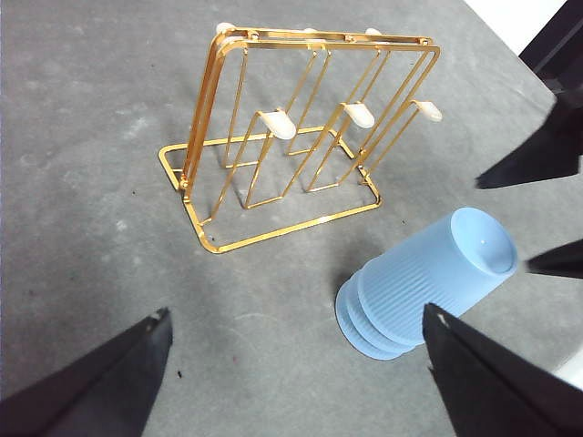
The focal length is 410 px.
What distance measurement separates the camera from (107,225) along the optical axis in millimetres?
356

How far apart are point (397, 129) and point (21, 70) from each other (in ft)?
1.517

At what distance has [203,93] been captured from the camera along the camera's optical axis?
307 mm

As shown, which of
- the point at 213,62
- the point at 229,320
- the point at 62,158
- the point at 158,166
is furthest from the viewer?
the point at 158,166

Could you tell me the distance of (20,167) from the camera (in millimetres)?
355

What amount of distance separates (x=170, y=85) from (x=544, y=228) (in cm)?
54.5

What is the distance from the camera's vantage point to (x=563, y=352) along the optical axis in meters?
0.478

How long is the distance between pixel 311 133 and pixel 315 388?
1.013 ft

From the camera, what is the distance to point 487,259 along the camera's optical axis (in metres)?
0.261

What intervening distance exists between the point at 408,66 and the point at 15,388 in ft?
2.298

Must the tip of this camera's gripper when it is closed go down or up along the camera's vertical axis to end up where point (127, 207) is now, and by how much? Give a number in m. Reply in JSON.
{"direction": "up", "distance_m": 0.040}

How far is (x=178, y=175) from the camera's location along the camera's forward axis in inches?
16.26

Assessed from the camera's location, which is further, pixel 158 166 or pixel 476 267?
pixel 158 166

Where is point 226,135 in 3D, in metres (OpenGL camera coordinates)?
(-0.081, 0.095, -0.467)

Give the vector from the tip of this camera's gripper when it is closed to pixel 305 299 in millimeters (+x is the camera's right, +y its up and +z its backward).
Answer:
(6, -46, -266)

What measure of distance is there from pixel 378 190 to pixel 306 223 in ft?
0.405

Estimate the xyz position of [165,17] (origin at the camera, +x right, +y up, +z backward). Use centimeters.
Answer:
(-17.4, 26.4, -54.4)

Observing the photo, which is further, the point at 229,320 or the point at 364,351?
the point at 364,351

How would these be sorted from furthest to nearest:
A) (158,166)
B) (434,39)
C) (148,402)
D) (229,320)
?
1. (434,39)
2. (158,166)
3. (229,320)
4. (148,402)

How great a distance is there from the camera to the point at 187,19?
1.834 ft

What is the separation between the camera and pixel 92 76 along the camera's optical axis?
44.1 centimetres

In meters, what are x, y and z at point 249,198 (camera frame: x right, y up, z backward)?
(-0.049, 0.021, -0.413)

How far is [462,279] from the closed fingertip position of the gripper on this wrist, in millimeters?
174

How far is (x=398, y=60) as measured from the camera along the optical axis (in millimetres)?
725

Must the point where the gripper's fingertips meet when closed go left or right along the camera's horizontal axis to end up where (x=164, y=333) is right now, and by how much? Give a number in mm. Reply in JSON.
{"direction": "left", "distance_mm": 39}

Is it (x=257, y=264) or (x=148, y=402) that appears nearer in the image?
(x=148, y=402)

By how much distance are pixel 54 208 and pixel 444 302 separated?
0.316 meters
